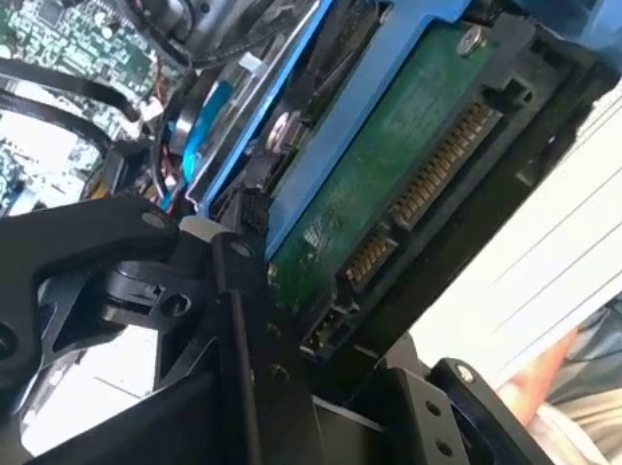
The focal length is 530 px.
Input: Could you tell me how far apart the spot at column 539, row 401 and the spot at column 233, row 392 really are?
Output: Approximately 518 mm.
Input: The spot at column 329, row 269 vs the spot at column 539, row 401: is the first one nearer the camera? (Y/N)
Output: Y.
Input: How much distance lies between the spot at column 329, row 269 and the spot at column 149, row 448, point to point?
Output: Approximately 55 mm.
